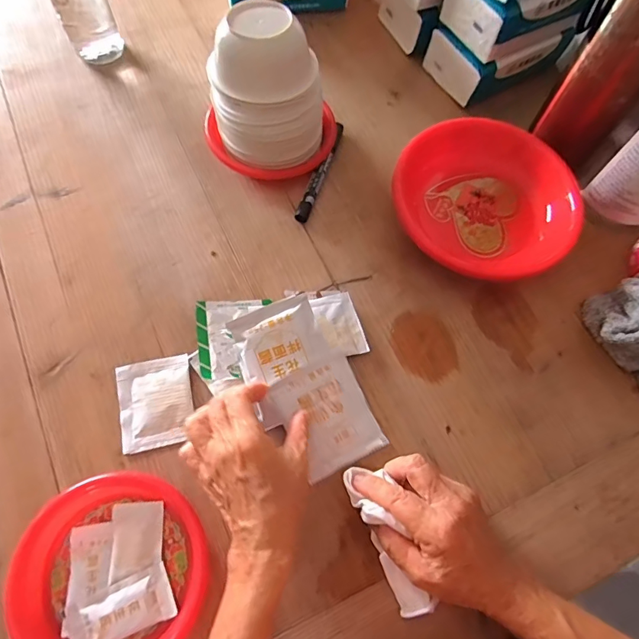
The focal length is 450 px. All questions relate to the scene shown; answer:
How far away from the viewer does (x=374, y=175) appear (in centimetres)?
50.9

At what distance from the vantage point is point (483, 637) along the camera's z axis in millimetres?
354

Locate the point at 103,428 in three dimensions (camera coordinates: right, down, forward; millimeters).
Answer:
(-192, 97, 397)

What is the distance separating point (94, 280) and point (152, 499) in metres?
0.22

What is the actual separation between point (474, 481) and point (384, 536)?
0.10m

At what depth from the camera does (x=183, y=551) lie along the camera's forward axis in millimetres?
365

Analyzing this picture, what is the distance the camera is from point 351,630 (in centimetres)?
35.6

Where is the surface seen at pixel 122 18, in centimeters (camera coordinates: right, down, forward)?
(-25.8, -39.4, 58.3)

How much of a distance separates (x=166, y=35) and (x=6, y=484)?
1.794 feet

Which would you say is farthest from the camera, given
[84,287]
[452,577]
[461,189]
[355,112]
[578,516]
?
[355,112]

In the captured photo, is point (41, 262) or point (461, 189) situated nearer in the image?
point (41, 262)

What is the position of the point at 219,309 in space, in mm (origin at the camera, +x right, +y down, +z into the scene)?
(-97, -9, 429)

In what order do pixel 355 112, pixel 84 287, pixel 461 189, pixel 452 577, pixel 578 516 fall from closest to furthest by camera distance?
pixel 452 577 → pixel 578 516 → pixel 84 287 → pixel 461 189 → pixel 355 112

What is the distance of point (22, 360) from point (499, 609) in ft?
1.48

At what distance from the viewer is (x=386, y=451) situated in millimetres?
399

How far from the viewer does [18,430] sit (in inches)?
15.41

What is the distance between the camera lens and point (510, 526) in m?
0.39

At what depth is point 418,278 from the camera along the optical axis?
1.523 feet

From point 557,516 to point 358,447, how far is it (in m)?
0.18

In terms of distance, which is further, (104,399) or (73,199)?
(73,199)

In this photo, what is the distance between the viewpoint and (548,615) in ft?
1.04

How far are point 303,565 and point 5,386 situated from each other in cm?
30.9
